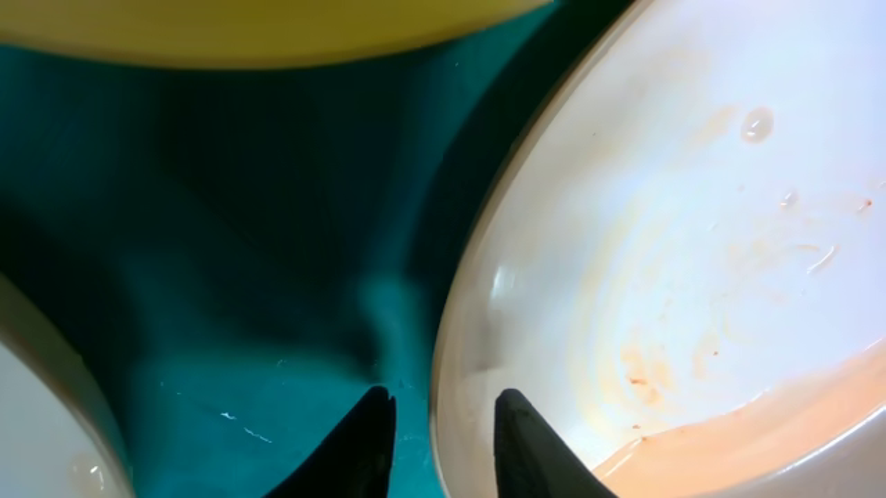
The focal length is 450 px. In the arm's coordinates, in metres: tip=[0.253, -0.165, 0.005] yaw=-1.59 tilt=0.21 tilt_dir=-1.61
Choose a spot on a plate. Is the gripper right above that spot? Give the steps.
Plate: at (692, 208)
Spot straight below the gripper: (435, 386)
Gap right in the image ≈ 0.054 m
Gap up in the image ≈ 0.039 m
Image right, in the arm's axes = (cos(yaw), sin(yaw)) = (cos(-1.59), sin(-1.59)) = (-0.019, -1.000)
Image up, in the arm's axes = (-sin(yaw), cos(yaw)) = (1.000, -0.019)
Move = gap right * image right + gap up * image up = 0.054 * (-0.019, -1.000) + 0.039 * (1.000, -0.019) = (0.038, -0.055) m
Goal = tip + move = (0.253, -0.165) + (0.038, -0.055) = (0.291, -0.220) m
Length of the move = sqrt(0.038^2 + (-0.055)^2) = 0.067 m
Lined up (within 0.02 m)? 0.067 >= 0.02, so no
